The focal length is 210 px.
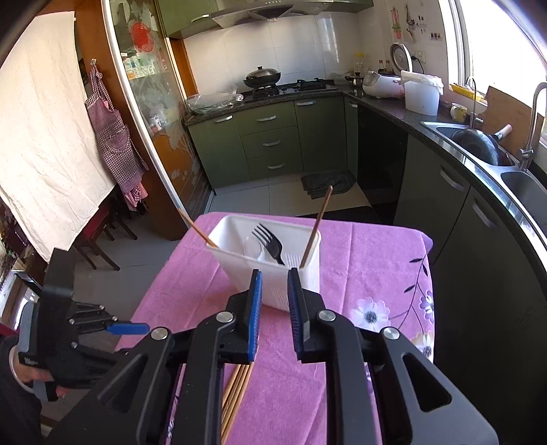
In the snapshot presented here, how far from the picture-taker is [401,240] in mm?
392

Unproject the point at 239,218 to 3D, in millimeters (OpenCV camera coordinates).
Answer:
(-46, -10, 300)

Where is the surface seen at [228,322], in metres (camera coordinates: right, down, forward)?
(-0.017, 0.039, 0.078)

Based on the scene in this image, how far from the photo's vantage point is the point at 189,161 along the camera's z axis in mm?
1581

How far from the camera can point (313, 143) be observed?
1.66 m

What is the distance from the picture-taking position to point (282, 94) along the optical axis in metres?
1.42

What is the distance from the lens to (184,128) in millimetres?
1508

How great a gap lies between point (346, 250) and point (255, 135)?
145.1cm

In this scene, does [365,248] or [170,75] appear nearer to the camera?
[365,248]

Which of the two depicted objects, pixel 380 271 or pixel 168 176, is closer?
pixel 380 271

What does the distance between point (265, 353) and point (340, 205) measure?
1443mm

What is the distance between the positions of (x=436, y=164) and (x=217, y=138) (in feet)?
5.08

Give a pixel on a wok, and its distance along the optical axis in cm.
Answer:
(262,77), 138.0 cm

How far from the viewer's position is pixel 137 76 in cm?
86.0

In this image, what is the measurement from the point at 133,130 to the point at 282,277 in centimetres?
126.0

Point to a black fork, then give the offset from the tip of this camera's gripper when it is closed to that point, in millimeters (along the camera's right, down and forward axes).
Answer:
(270, 245), offset (-2, -10, 164)

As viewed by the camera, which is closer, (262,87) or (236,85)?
(262,87)

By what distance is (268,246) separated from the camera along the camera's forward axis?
0.29m

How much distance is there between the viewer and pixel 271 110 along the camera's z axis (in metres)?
1.45
